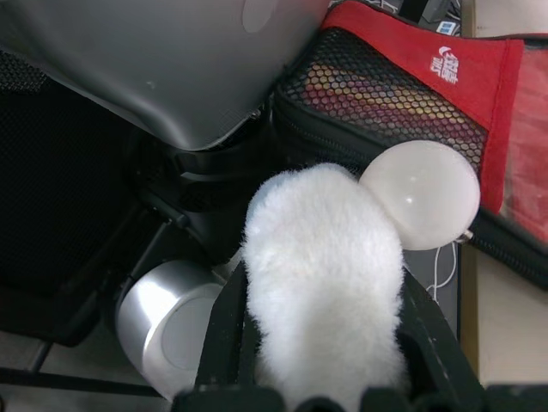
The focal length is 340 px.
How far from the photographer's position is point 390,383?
6.0cm

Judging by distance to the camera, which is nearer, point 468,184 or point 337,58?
point 468,184

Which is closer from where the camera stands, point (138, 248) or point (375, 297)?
point (375, 297)

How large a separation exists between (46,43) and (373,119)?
0.421ft

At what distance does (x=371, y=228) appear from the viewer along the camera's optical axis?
71 mm

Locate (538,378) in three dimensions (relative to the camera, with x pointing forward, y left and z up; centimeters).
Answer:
(13.7, -10.9, -7.1)

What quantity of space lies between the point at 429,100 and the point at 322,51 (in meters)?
0.061

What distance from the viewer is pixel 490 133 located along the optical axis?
0.165 meters

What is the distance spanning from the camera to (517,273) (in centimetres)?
14.8

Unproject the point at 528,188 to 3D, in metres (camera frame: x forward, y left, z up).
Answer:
(0.153, -0.117, 0.008)

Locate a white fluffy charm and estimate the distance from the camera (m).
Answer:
(326, 273), 0.065 m

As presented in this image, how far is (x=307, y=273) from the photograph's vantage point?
6.5cm

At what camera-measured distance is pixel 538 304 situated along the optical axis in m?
0.146

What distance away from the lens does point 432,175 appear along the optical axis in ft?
0.280

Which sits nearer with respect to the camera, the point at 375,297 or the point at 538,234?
the point at 375,297

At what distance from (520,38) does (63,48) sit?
0.250 m

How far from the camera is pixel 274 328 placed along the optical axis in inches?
2.43

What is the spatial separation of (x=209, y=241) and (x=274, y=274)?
0.191m

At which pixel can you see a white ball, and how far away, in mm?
(421, 193), 83 mm
